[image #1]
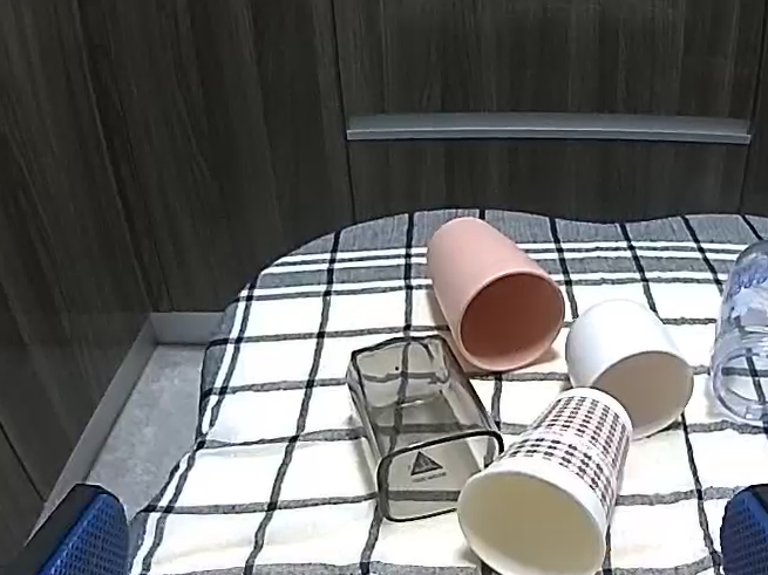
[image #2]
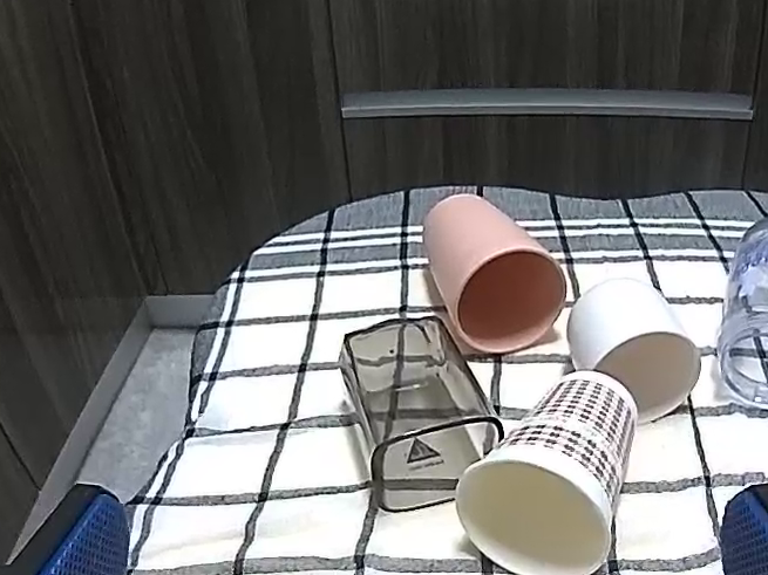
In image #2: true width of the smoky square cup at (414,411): 0.07 meters
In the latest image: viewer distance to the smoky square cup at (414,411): 0.36 meters
